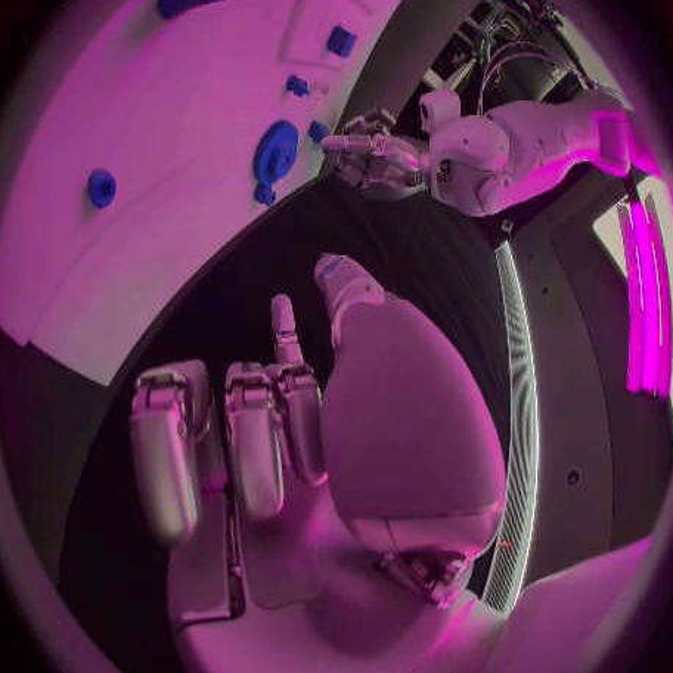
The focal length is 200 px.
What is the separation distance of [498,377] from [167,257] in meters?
1.616

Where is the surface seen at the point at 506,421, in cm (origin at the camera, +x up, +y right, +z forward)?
(-45.9, 117.7, 101.0)

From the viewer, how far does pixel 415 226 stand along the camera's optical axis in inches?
46.07

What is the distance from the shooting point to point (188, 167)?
3.91 inches

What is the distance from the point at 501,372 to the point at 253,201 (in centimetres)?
161.4

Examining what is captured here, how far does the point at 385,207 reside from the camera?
3.588ft

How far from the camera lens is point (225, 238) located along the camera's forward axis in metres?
0.201

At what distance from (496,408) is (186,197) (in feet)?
4.962

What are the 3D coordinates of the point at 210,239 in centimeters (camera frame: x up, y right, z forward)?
(8.4, -13.4, 17.7)

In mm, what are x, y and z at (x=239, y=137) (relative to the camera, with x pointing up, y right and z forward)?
(136, -82, 124)

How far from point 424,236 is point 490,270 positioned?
1.035m

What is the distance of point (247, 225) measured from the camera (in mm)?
229

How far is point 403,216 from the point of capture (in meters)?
1.150

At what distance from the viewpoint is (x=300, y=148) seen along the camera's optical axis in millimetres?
216

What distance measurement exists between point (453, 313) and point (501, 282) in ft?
4.166

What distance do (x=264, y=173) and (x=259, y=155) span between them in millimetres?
20

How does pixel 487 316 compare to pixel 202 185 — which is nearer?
pixel 202 185

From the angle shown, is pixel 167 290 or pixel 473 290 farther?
pixel 473 290

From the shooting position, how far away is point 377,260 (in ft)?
2.975

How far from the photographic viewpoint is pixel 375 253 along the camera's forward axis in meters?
0.919

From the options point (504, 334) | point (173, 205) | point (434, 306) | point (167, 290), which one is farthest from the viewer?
point (504, 334)

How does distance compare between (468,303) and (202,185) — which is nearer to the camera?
(202,185)

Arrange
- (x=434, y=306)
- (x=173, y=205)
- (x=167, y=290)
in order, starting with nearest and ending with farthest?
(x=173, y=205) → (x=167, y=290) → (x=434, y=306)
